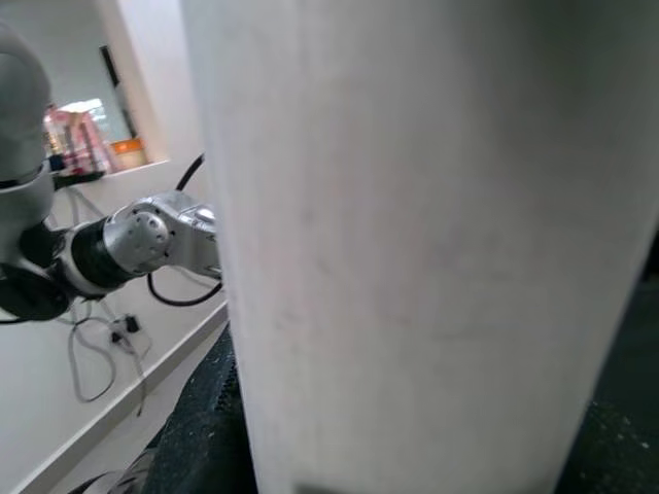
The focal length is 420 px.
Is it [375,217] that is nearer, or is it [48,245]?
[375,217]

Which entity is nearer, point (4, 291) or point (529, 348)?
point (529, 348)

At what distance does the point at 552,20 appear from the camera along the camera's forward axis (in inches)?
1.50

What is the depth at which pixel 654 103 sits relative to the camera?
0.133 ft

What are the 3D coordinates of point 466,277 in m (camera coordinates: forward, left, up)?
(0.048, -0.016, -0.004)

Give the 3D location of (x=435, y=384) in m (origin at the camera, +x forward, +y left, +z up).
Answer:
(0.054, -0.014, -0.019)

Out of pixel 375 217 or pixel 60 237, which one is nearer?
pixel 375 217

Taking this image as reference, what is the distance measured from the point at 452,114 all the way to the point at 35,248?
399 mm

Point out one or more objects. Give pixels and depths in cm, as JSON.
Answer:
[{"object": "leg", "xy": [432, 236], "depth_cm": 4.7}]

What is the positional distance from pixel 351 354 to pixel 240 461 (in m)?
0.026

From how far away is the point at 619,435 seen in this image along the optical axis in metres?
0.063

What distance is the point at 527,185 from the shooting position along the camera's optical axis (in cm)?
4.4

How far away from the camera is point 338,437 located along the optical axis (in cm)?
6.0

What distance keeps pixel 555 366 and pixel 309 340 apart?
33mm

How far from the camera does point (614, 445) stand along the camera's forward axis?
62mm

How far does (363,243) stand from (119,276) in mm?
358

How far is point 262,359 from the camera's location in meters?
0.060

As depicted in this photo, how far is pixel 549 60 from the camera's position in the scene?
0.130 ft
